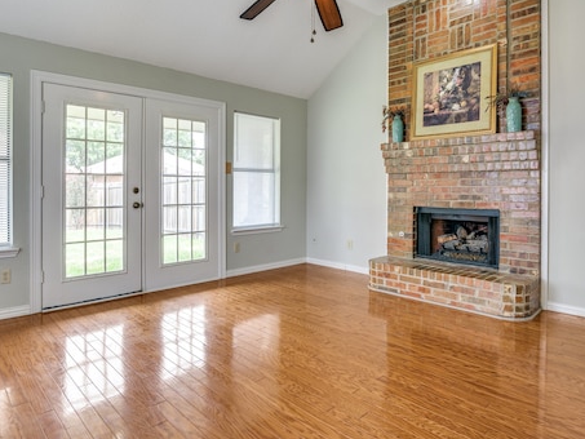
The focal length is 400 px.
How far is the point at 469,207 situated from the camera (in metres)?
4.20

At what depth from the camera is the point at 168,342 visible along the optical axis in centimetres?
300

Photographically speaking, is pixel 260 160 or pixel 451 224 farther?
pixel 260 160

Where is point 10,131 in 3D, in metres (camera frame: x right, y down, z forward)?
(-2.47, -0.78, 3.39)

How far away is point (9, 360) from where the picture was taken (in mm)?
2655

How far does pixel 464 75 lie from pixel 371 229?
211 cm

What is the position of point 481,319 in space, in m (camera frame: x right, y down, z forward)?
(1.63, 0.86, 3.59)

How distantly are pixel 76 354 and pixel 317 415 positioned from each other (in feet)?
5.74

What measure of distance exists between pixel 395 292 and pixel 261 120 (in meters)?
2.89

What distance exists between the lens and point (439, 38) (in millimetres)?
4317

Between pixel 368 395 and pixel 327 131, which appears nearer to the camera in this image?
pixel 368 395

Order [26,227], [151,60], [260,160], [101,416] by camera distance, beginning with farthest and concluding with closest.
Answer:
1. [260,160]
2. [151,60]
3. [26,227]
4. [101,416]

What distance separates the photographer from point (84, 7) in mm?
3344

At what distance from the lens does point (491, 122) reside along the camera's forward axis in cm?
397

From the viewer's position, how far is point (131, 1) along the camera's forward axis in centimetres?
349

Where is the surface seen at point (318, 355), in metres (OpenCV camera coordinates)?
(0.17, 0.93, 2.81)

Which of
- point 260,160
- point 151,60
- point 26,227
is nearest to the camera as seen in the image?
point 26,227

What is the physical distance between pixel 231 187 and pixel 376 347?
2919 millimetres

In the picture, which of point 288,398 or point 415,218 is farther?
point 415,218

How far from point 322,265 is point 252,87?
2692 mm

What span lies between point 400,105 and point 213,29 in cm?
228

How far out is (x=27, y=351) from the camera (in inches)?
110

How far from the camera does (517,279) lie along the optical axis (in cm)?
370
